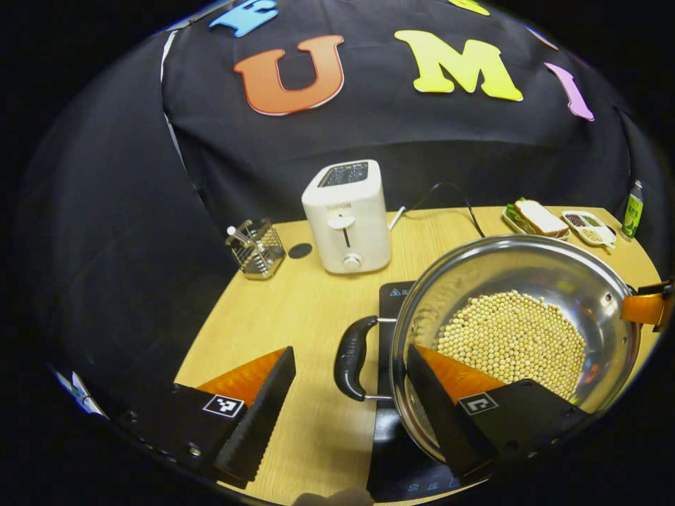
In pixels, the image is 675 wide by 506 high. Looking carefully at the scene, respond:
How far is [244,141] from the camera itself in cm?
55.0

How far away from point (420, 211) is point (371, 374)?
48.1 cm

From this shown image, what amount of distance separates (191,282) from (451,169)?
0.895 metres

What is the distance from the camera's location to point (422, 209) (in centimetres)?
61.7

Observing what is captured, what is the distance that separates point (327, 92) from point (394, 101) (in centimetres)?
18.2

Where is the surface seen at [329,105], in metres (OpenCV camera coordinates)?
(-0.032, -0.456, 0.485)

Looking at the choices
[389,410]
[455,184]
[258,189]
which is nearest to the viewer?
[389,410]

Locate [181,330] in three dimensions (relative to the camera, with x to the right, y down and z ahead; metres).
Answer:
(-0.518, 0.280, 0.560)

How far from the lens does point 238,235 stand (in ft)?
1.209

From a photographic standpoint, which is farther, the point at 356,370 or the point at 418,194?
the point at 418,194

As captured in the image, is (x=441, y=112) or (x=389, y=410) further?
(x=441, y=112)

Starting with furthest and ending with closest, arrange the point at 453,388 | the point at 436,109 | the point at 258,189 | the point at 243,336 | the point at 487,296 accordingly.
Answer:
the point at 258,189
the point at 436,109
the point at 243,336
the point at 487,296
the point at 453,388

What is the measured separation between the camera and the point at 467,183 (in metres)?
0.556

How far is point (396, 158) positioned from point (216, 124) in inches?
22.08

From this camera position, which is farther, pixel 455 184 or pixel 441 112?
pixel 455 184

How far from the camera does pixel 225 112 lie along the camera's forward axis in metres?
0.486

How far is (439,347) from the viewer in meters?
0.185

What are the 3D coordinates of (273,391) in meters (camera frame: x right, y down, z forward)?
(-0.036, 0.083, 0.095)

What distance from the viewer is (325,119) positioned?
512 mm

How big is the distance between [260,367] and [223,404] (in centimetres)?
4.7

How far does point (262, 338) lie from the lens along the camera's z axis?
319mm

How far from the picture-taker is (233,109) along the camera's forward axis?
485 millimetres

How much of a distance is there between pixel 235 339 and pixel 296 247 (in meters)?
0.281
